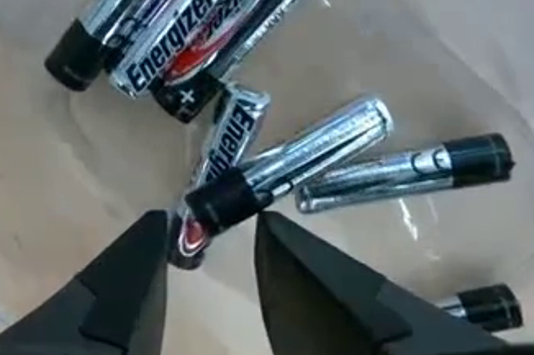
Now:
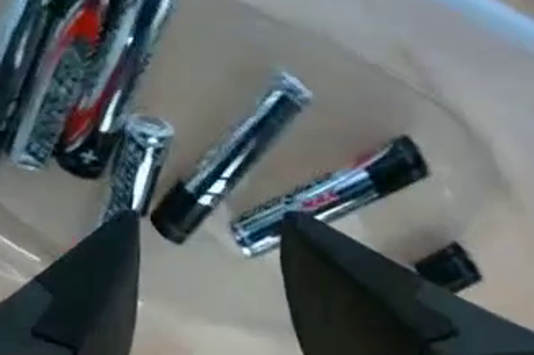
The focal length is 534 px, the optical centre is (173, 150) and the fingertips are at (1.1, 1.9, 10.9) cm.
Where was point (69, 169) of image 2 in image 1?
[163, 104]
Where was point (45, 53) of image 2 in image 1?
out of view
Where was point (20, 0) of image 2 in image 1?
out of view
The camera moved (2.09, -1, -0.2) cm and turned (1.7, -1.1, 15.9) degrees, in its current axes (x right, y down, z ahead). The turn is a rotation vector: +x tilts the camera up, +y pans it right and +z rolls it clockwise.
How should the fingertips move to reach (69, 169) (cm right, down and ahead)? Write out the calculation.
Match in image 1: (163, 104)
Lens distortion: small
With the camera's turn undone = (163, 104) rotated by (-1.7, 1.1, -15.9) degrees = (163, 123)
Shift in x = 163 − 69 = 94 px
Pixels from centre = 163 − 173 = -10 px
Depth = (focal length × move right − pixels from centre × move ahead) / shift = (534 × 2.09 − (-10) × (-0.2)) / 94 = (1116.06 − 2) / 94 = 1114.06 / 94 = 11.9 cm
Right of the camera = (x − centre x) × depth / focal length = (69 − 173) × 11.9 / 534 = -2.3 cm
Down from the camera = (y − centre y) × depth / focal length = (169 − 150) × 11.9 / 534 = 0.4 cm
From the fingertips = (right, down, depth) − fingertips = (-2.3, 0.4, 11.9) − (1.1, 1.9, 10.9) = (-3.4, -1.5, 1.0) cm
Between the fingers? maybe
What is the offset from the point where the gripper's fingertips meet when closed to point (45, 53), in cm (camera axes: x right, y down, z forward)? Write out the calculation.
Match in image 1: out of view, so can't triangulate
Depth ≈ 10.9 cm
Right of the camera = (x − centre x) × depth / focal length = (45 − 173) × 10.9 / 534 = -2.6 cm
Down from the camera = (y − centre y) × depth / focal length = (53 − 150) × 10.9 / 534 = -2.0 cm
From the fingertips = (right, down, depth) − fingertips = (-2.6, -2.0, 10.9) − (1.1, 1.9, 10.9) = (-3.7, -3.9, 0.0) cm
Between the fingers? no
